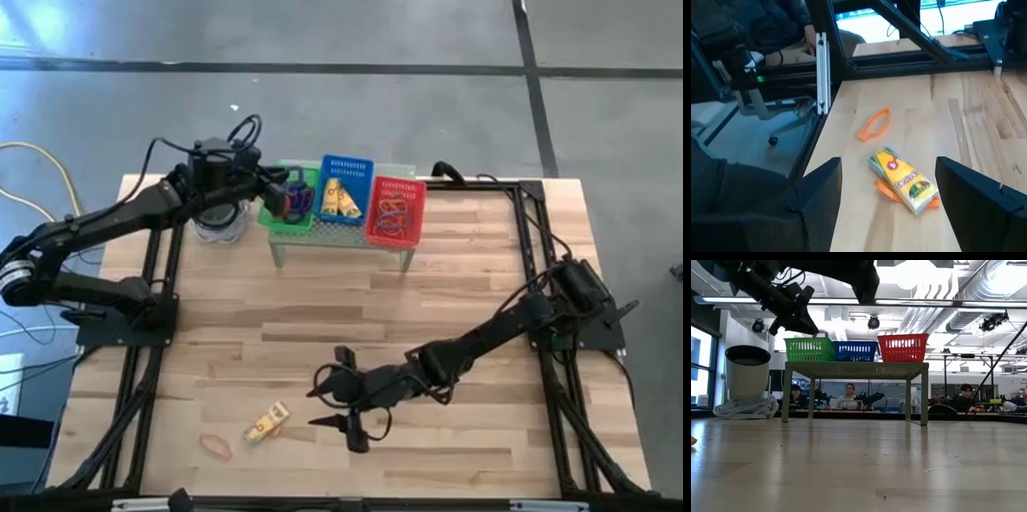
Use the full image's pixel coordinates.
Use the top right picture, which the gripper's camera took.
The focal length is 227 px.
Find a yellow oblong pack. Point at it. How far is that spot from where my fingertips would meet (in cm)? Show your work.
Where the fingertips would meet: pixel (894, 163), depth ≈ 10.9 cm
Yellow oblong pack: pixel (903, 179), depth ≈ 27.0 cm
Ahead = object depth − fingertip depth = 27.0 − 10.9 = 16.1 cm
Right of the fingertips ≈ 2.7 cm
Down from the fingertips ≈ 4.6 cm
Distance = √(ahead² + right² + down²) = √(16.1² + 2.7² + 4.6²) = 17.0 cm
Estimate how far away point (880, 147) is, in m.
0.335
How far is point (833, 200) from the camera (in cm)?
8.6
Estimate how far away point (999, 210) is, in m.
0.062
